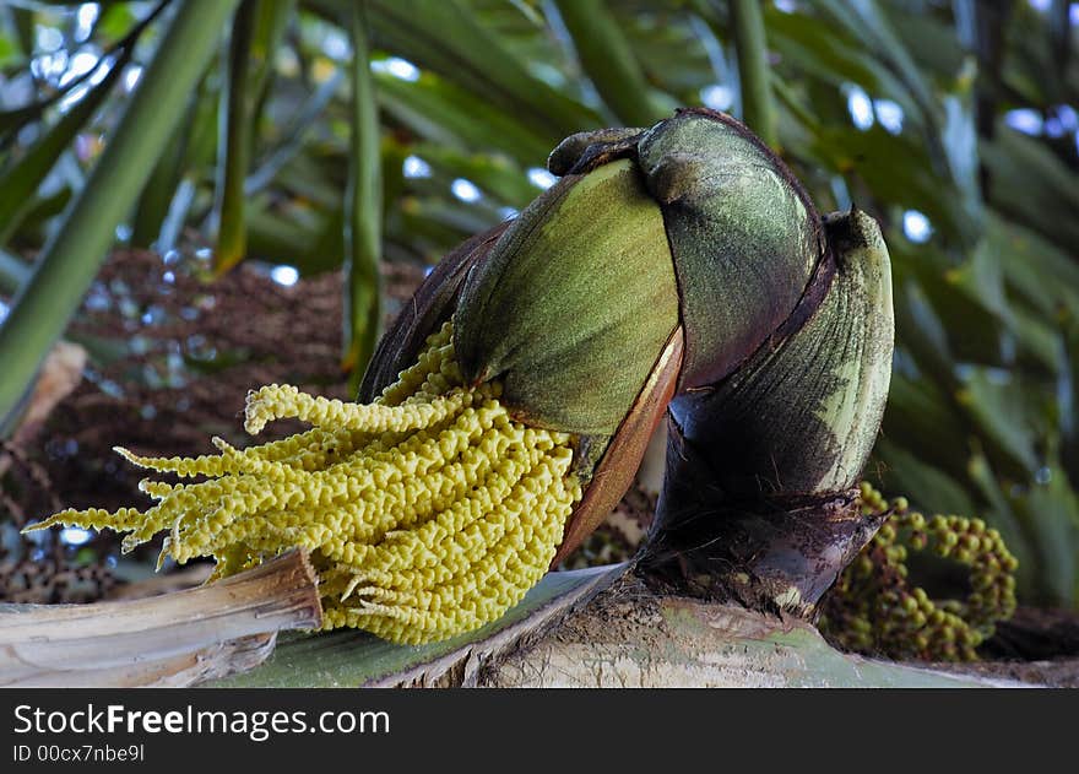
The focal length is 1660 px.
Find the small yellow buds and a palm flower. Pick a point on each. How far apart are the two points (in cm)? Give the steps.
Small yellow buds: at (378, 499), depth ≈ 60.7 cm
Palm flower: at (562, 387), depth ≈ 63.0 cm
Offset across the image ≈ 7.9 cm
Depth offset = 63.0 - 60.7 = 2.3 cm
Straight-line distance = √(offset across the image² + depth offset²) = √(7.9² + 2.3²) = 8.2 cm
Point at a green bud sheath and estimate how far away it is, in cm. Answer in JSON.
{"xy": [692, 337], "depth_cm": 65.0}
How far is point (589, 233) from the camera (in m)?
0.636
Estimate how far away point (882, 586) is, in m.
0.852
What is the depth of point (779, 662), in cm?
70.3
